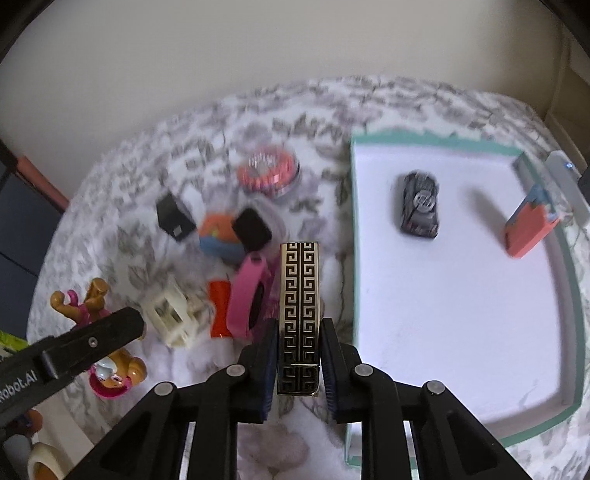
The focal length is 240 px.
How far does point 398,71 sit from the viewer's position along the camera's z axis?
1.129 feet

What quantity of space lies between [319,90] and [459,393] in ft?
1.503

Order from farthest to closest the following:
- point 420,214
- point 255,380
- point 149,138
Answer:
point 149,138, point 420,214, point 255,380

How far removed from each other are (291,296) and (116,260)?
323mm

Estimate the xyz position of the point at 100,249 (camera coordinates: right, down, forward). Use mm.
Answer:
(-345, 6, 321)

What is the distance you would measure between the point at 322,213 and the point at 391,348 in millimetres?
140

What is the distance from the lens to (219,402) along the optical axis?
5.8 cm

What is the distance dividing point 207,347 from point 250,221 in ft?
0.399

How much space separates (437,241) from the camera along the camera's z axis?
0.610 ft

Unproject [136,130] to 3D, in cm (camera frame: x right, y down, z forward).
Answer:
(-47.9, -34.9, 55.9)

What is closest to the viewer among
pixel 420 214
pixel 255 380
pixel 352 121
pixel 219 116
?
pixel 255 380

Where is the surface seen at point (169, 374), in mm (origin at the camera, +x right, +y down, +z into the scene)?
(-127, 132, 188)

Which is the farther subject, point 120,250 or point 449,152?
point 120,250

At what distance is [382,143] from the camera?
236 millimetres

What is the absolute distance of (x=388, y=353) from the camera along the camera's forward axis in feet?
0.506

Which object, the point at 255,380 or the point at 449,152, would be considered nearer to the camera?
the point at 255,380

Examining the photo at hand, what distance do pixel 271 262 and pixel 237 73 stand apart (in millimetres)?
442

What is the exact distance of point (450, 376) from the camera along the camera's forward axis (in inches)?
5.14

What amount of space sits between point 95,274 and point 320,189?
38.0 cm

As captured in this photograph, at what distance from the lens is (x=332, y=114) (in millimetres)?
313

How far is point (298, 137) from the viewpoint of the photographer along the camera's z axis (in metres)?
0.302

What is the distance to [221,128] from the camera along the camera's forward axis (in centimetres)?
37.7
